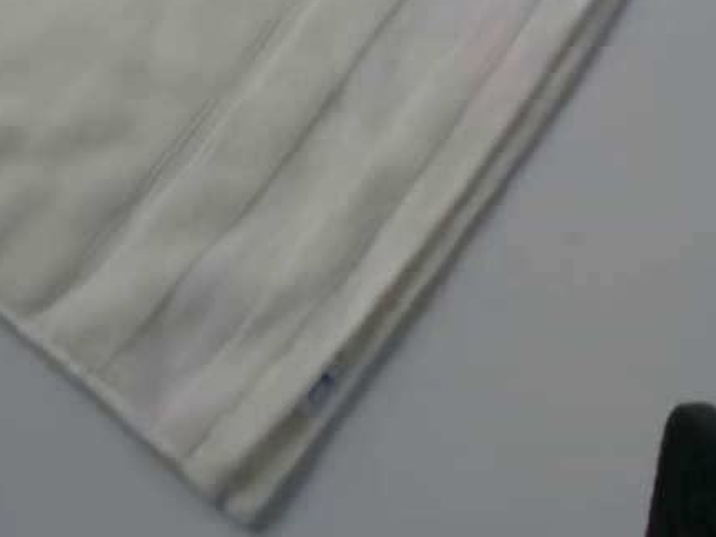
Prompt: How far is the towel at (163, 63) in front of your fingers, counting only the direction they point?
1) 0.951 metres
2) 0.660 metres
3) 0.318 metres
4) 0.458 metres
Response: 3

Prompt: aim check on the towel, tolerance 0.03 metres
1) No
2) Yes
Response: 1

